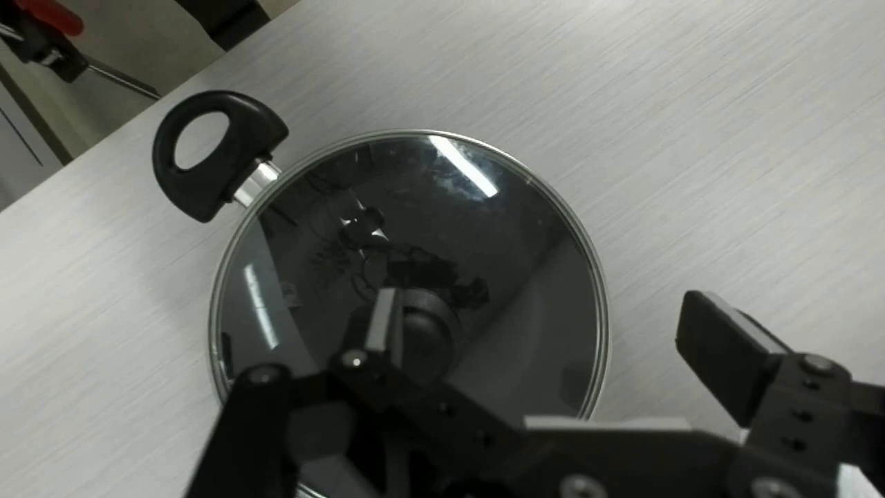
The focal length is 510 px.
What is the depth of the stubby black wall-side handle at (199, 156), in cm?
31.0
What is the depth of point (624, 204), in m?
0.424
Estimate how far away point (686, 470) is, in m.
0.086
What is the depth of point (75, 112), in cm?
126.2
